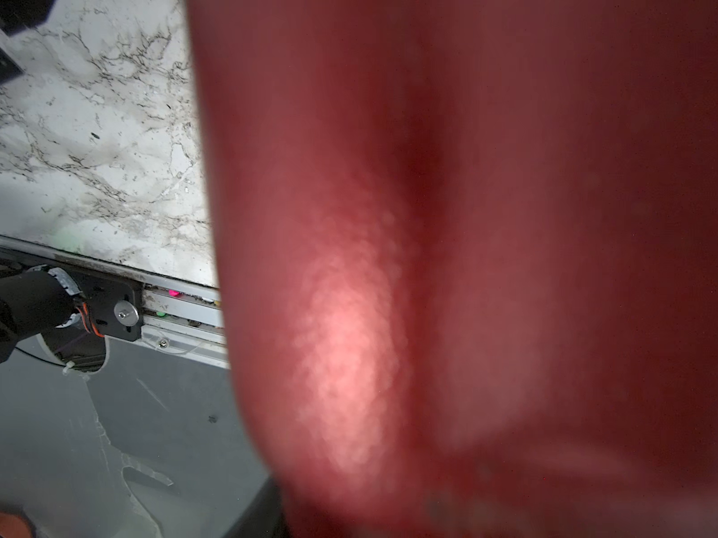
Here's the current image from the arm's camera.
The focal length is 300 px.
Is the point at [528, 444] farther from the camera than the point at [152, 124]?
no
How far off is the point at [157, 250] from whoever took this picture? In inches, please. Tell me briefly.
Approximately 14.0 inches.
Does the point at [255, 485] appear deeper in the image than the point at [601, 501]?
yes
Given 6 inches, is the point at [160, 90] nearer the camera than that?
no
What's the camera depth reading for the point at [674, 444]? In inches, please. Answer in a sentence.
The camera is 2.4 inches from the point at [674, 444].
